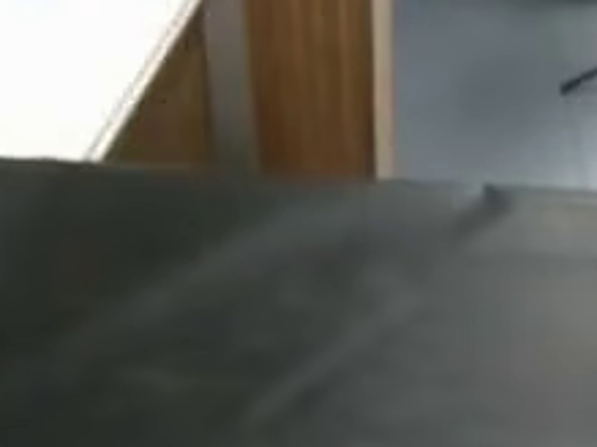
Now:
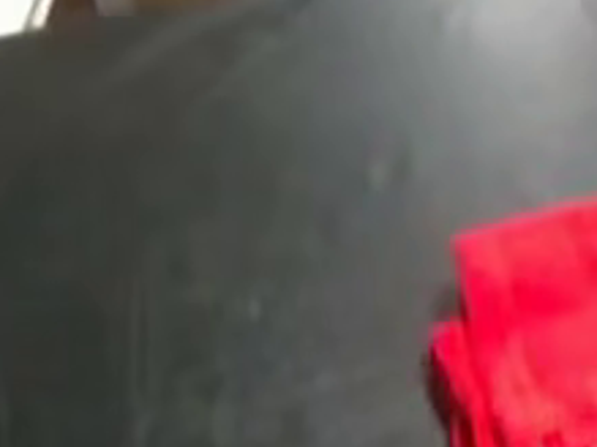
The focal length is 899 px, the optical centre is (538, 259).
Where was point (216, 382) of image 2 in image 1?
out of view
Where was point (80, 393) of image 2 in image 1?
out of view
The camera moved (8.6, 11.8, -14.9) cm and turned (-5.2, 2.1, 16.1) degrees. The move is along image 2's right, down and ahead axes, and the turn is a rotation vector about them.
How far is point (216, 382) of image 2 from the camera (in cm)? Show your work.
Match in image 1: out of view, so can't triangulate
Estimated depth ≈ 30.6 cm
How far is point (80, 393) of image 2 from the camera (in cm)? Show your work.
Match in image 1: out of view, so can't triangulate
Estimated depth ≈ 30.9 cm
